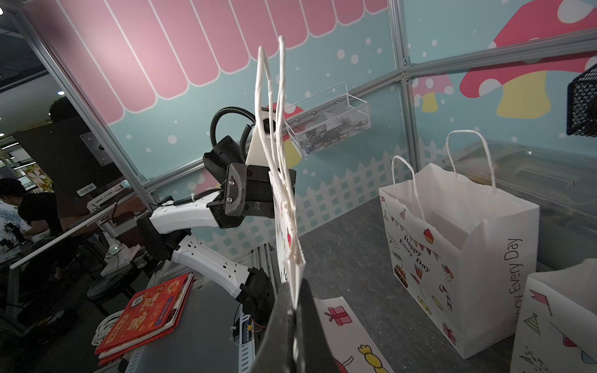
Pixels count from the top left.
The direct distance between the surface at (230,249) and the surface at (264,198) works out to 666 mm.
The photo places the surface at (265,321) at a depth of 590 mm.
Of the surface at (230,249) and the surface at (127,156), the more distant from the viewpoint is the surface at (230,249).
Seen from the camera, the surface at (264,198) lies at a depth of 305 mm.
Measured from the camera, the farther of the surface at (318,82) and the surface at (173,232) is the surface at (318,82).
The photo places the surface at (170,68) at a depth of 637 mm.
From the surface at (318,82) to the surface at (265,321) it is 738 mm.
